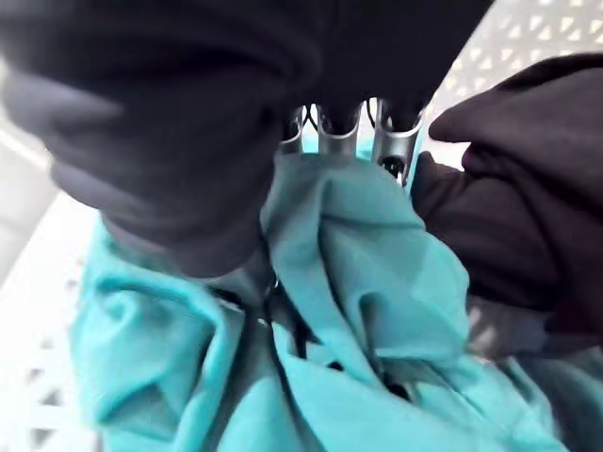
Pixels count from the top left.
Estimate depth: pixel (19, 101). Depth: 5.2 cm.
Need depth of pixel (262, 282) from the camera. I'd estimate 9.2 cm.
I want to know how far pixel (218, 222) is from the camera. Looks like 7.9 cm.
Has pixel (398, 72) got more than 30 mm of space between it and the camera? Yes.
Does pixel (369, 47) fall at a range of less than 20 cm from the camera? Yes.
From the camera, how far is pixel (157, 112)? I'd say 5.2 cm.
